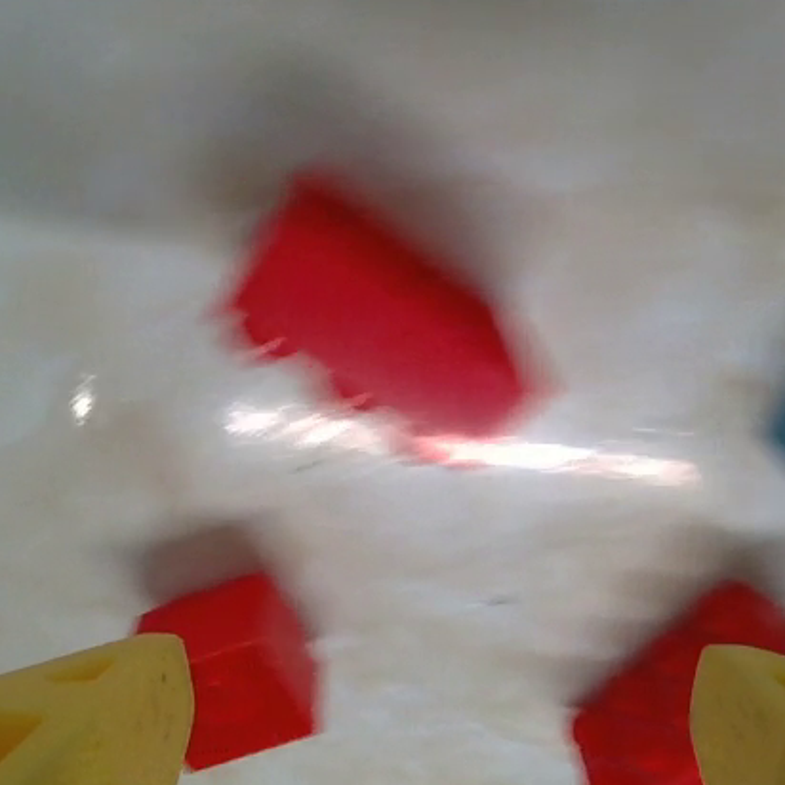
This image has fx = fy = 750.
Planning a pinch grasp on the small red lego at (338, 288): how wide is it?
0.027 meters
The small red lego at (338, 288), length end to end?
0.047 meters
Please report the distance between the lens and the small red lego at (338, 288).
0.107 meters
